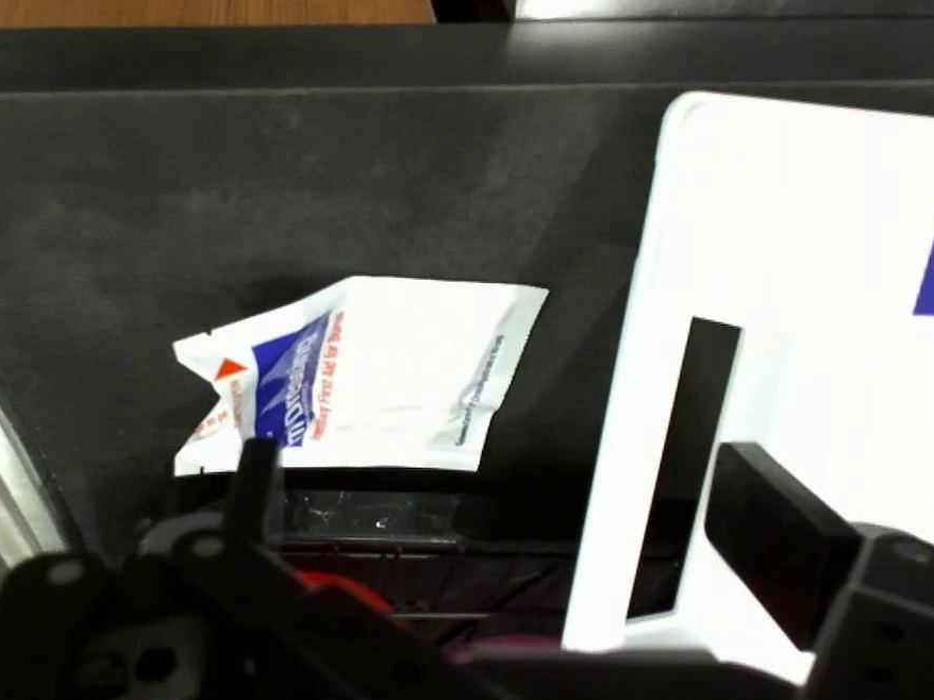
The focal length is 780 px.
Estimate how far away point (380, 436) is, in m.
0.344
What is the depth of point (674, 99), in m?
0.230
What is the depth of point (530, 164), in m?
0.245
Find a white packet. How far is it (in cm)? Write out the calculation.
Position in the image: (366, 373)
Edge pixels: (203, 377), (514, 371)
Size in pixels = sqrt((514 - 203)^2 + (377 - 371)^2) = 311 px
Real size: about 12.4 cm
Depth = focal length * real size / size in pixels = 780 * 12.4 / 311 = 31.1 cm
